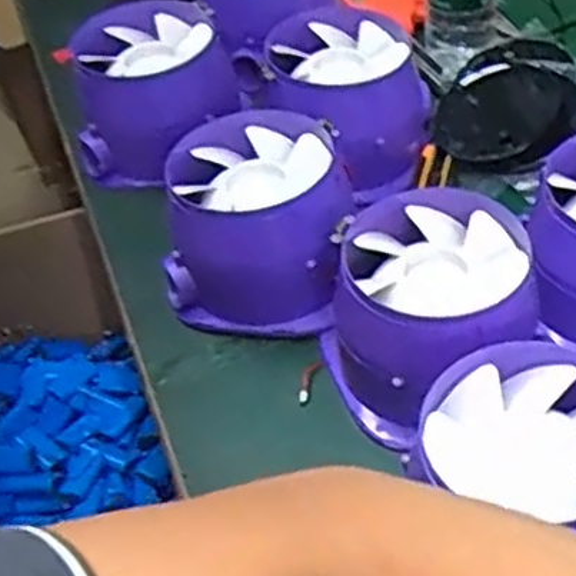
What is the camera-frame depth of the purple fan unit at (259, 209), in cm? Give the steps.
Opposite edges: (262, 109), (262, 337)
Physical size across the line of sight: about 16.1 cm
Size in the image = 337 - 109 = 228 px
Focal length: about 920 px
Depth = focal length * physical size / size in the image = 920 * 16.1 / 228 = 65.0 cm
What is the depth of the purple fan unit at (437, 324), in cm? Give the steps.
Opposite edges: (409, 190), (408, 451)
Physical size across the line of sight: about 16.5 cm
Size in the image = sqrt((409 - 408)^2 + (451 - 190)^2) = 261 px
Depth = focal length * physical size / size in the image = 920 * 16.5 / 261 = 58.2 cm
